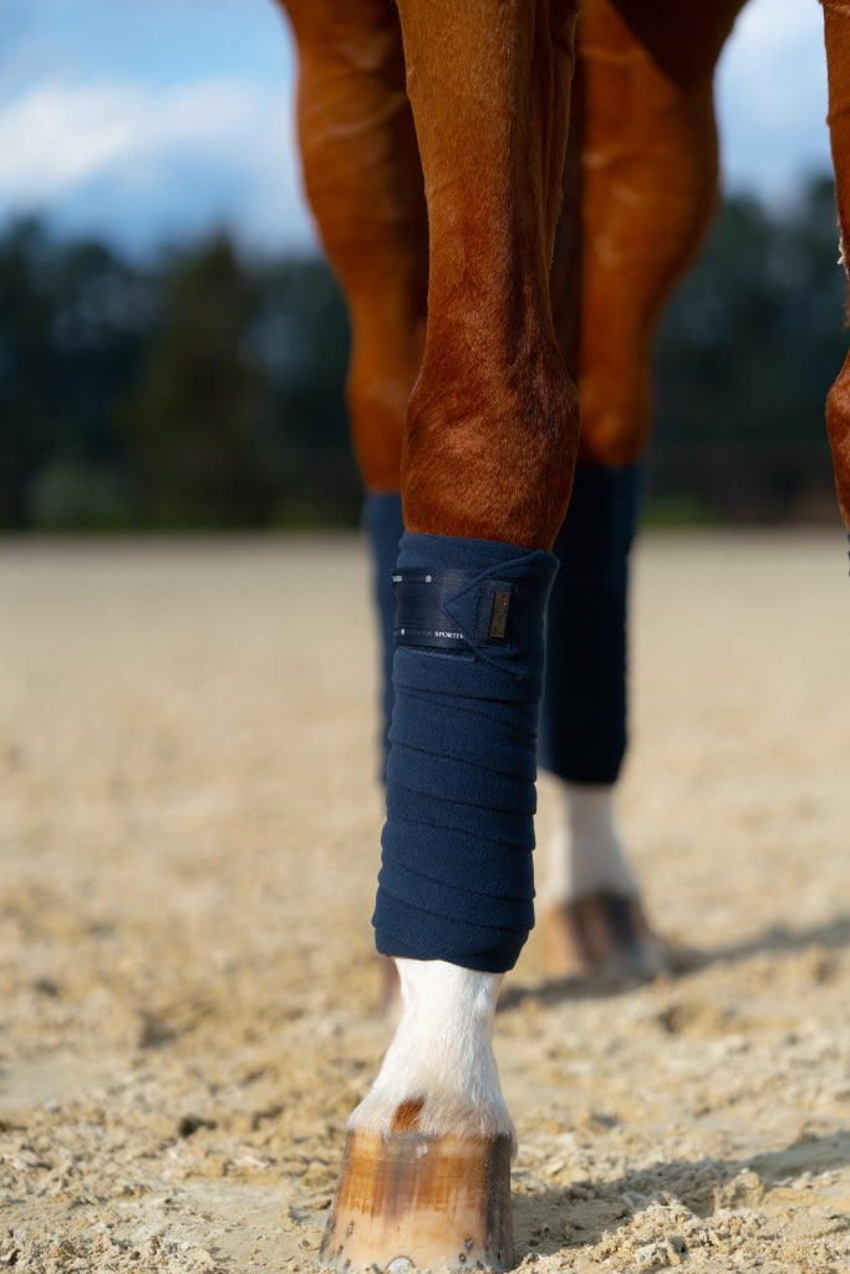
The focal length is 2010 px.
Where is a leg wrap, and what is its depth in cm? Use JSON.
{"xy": [464, 752], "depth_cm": 128.7}
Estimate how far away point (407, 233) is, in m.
1.816
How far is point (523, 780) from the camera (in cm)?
130.0
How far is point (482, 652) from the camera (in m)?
1.286
